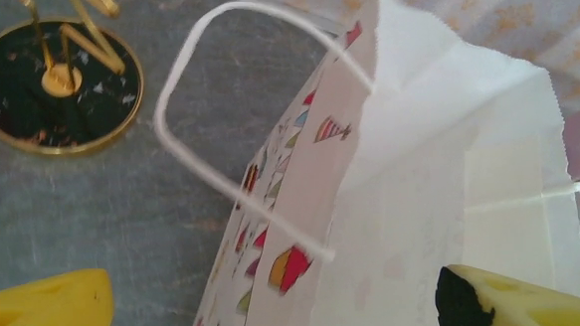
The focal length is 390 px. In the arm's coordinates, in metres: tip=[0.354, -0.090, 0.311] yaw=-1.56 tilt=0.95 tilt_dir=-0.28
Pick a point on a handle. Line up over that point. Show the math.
Handle: pixel (222, 186)
Going straight down, the gripper lands at: (155, 315)
Gap right in the picture ~ 0.052 m
Gap up in the picture ~ 0.122 m
Picture right, in the arm's axes = (cos(yaw), sin(yaw)) = (cos(-1.56), sin(-1.56)) = (0.011, -1.000)
Picture up, in the arm's axes = (-sin(yaw), cos(yaw)) = (1.000, 0.011)
Move = gap right * picture right + gap up * picture up = 0.052 * (0.011, -1.000) + 0.122 * (1.000, 0.011) = (0.123, -0.051) m
New position = tip + move = (0.354, -0.090) + (0.123, -0.051) = (0.477, -0.141) m
Length of the move = sqrt(0.123**2 + (-0.051)**2) = 0.133 m
Already lined up (within 0.02 m)? 0.133 >= 0.02, so no
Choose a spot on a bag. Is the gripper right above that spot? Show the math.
Bag: pixel (414, 160)
Going straight down, the gripper lands at: (155, 315)
Gap right in the picture ~ 0.159 m
Gap up in the picture ~ 0.101 m
Picture right, in the arm's axes = (cos(yaw), sin(yaw)) = (cos(-1.56), sin(-1.56)) = (0.011, -1.000)
Picture up, in the arm's axes = (-sin(yaw), cos(yaw)) = (1.000, 0.011)
Move = gap right * picture right + gap up * picture up = 0.159 * (0.011, -1.000) + 0.101 * (1.000, 0.011) = (0.103, -0.158) m
New position = tip + move = (0.354, -0.090) + (0.103, -0.158) = (0.457, -0.248) m
Length of the move = sqrt(0.103**2 + (-0.158)**2) = 0.189 m
Lined up (within 0.02 m)? 0.189 >= 0.02, so no
